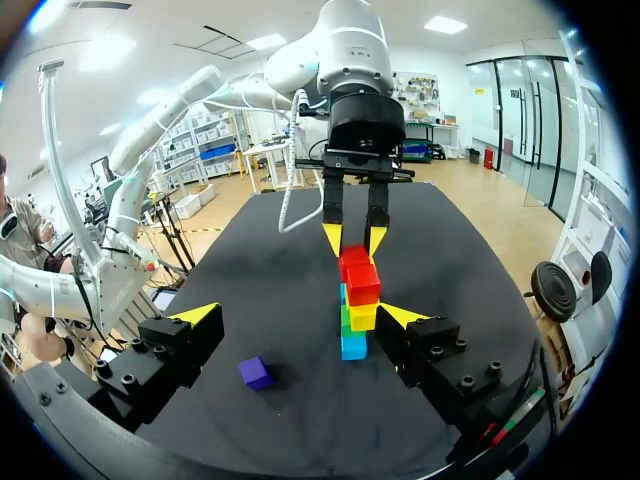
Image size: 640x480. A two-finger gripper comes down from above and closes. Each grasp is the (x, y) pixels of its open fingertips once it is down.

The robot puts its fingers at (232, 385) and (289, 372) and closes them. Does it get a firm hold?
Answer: Yes

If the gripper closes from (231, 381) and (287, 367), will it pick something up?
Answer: Yes

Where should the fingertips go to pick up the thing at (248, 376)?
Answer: [[241, 382], [277, 368]]

